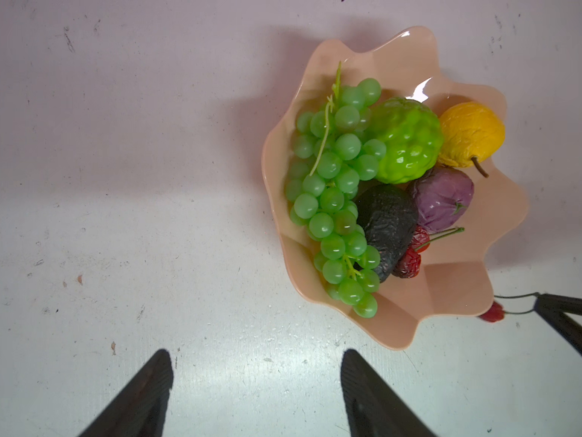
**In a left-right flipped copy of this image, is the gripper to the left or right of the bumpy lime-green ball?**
Right

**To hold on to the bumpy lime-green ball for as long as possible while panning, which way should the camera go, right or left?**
Right

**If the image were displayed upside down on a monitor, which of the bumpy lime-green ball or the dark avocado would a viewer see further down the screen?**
The bumpy lime-green ball

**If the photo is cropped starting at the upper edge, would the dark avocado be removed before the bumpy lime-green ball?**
No

